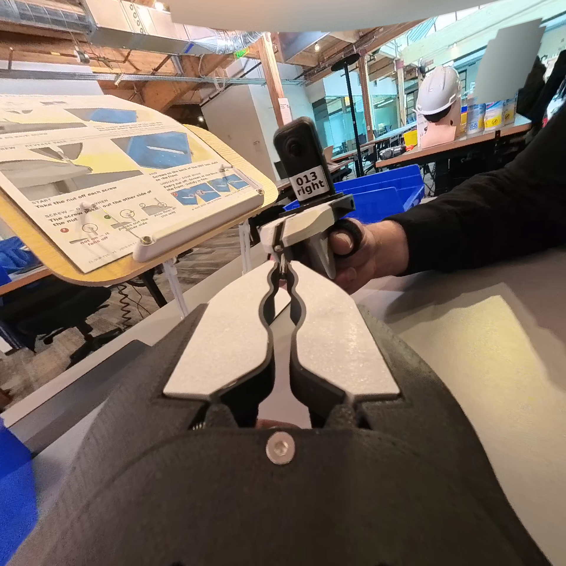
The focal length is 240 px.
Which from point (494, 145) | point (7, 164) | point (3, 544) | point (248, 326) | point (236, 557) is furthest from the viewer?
point (494, 145)

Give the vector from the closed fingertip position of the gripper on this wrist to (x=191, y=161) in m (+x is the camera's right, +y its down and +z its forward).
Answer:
(-0.148, -0.187, 0.242)

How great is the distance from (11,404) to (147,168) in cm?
256.9

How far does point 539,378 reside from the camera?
0.619 feet

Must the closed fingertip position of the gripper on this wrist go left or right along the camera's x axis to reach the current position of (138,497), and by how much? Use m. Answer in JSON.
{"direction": "left", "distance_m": 0.026}

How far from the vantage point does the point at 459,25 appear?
184.11 inches

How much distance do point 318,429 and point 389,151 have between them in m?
1.852

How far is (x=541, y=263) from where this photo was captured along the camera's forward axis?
0.301 metres

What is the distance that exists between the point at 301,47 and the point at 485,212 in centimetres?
506.0

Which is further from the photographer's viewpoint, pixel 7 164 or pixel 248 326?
pixel 7 164

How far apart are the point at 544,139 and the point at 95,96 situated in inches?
27.27

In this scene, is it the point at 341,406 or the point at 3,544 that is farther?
the point at 3,544

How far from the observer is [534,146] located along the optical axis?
0.300m

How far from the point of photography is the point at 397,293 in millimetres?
336

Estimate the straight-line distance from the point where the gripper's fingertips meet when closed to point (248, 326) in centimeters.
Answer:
6.6

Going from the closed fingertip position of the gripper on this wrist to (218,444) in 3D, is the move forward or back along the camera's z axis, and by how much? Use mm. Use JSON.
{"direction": "back", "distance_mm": 93}

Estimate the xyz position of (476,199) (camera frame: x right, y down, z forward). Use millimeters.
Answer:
(249, -108, 306)

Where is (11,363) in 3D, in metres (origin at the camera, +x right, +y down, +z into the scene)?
(-2.856, 0.846, 2.502)

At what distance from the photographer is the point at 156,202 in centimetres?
31.2

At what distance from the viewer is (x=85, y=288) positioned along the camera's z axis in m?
1.768

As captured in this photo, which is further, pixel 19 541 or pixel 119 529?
pixel 19 541

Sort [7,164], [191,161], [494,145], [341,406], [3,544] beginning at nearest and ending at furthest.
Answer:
[341,406]
[3,544]
[7,164]
[191,161]
[494,145]

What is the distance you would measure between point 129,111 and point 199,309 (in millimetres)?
513

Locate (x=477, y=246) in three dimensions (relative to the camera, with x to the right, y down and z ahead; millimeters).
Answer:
(253, -48, 309)

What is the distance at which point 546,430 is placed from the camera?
0.524 feet

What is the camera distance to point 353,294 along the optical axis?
36.6 centimetres

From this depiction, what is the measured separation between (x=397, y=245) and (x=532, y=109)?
227.8cm
